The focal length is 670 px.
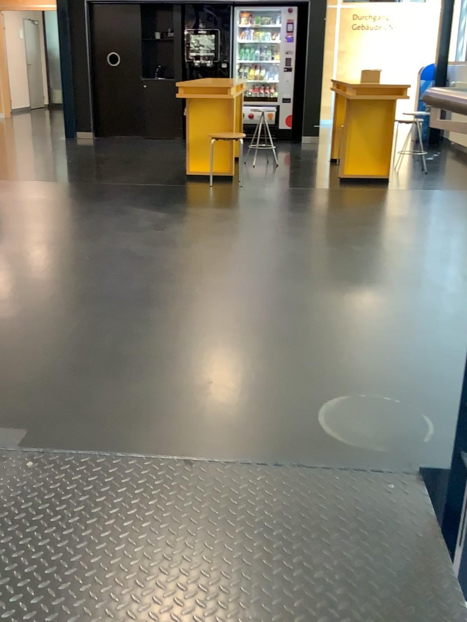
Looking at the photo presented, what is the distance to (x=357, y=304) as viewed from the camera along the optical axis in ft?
10.2

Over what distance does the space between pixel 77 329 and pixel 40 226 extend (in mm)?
1898

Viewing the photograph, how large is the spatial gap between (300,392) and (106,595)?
1.06 metres

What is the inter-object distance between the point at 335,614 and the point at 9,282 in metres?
2.48

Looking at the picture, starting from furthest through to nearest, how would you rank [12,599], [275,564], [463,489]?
[463,489], [275,564], [12,599]

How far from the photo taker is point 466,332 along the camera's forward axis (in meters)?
1.64

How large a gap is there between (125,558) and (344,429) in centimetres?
83

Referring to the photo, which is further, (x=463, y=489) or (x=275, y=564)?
(x=463, y=489)

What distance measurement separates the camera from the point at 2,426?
2020 millimetres

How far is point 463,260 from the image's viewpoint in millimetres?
3714

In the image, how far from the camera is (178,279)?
3.41 metres

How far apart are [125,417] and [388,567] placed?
93 centimetres

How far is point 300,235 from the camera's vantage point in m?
4.28

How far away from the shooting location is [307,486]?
1.78 meters

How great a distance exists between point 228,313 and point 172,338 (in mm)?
372

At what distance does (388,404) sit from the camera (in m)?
2.21

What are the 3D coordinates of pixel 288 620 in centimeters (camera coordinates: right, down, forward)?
(11, 61, 134)

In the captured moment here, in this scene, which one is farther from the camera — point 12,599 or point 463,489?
point 463,489

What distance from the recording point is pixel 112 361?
2.48m

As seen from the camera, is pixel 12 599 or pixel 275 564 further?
pixel 275 564

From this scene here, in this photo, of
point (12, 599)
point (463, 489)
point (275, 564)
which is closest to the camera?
point (12, 599)

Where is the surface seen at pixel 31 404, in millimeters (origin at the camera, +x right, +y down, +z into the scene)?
(-653, 303, 2150)

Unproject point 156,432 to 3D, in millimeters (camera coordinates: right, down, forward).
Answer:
(-231, 365, 2007)
